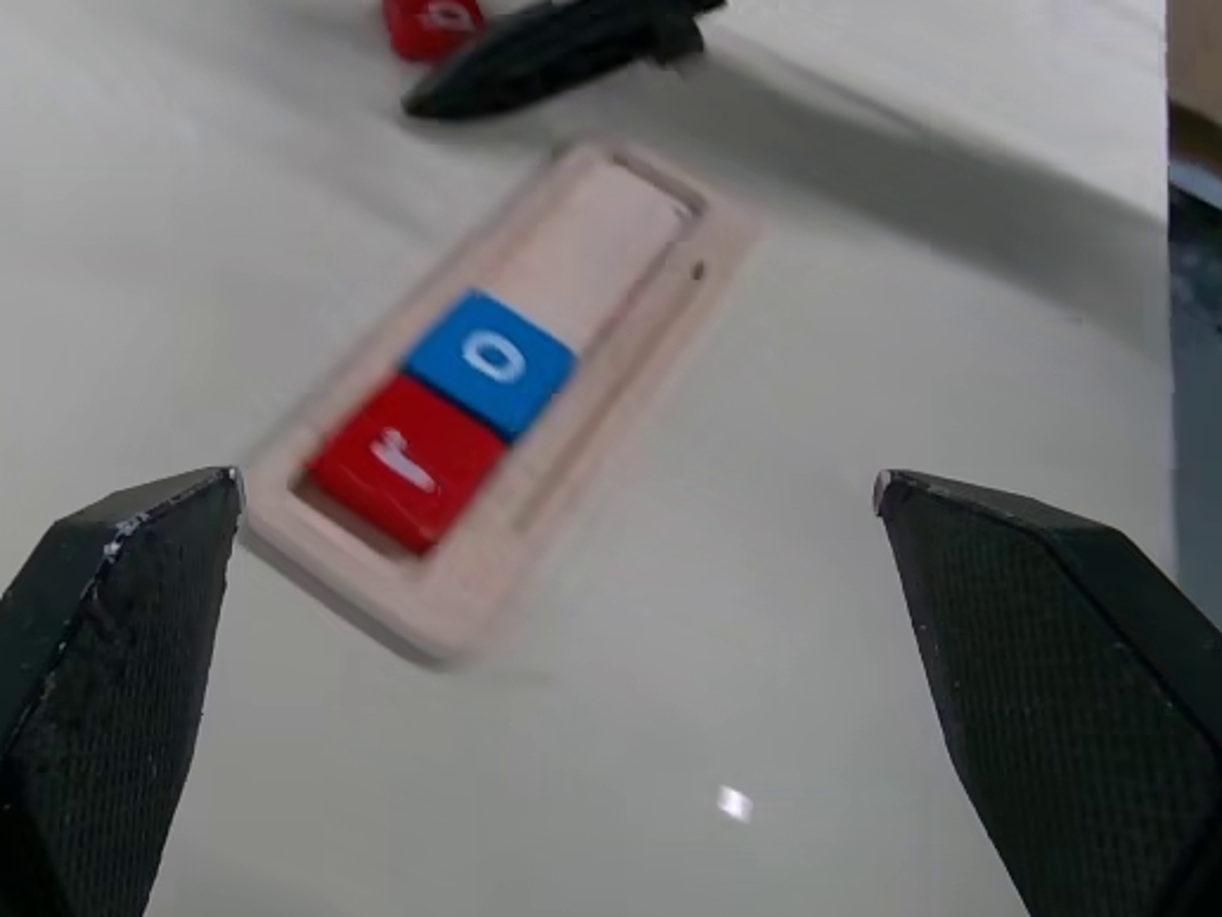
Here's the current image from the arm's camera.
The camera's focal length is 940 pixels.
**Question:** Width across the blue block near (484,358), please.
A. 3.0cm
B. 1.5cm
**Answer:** A. 3.0cm

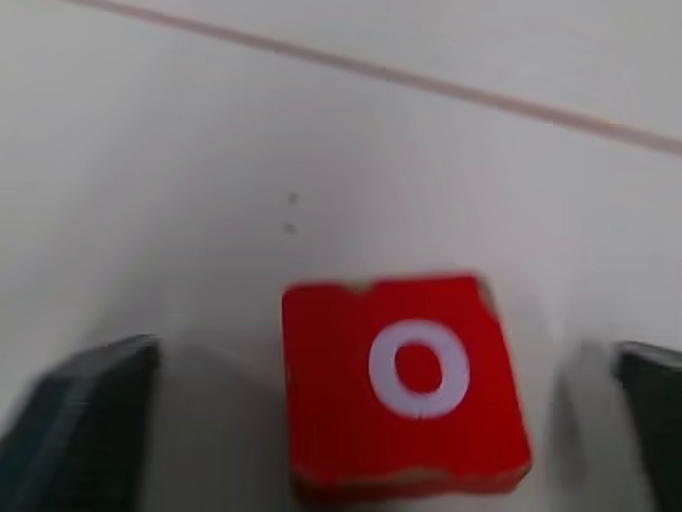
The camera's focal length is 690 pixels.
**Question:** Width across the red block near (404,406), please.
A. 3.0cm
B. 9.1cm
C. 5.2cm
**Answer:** A. 3.0cm

